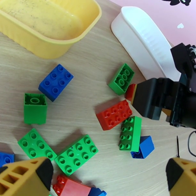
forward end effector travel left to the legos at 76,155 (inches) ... 2.4
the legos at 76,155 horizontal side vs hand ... left
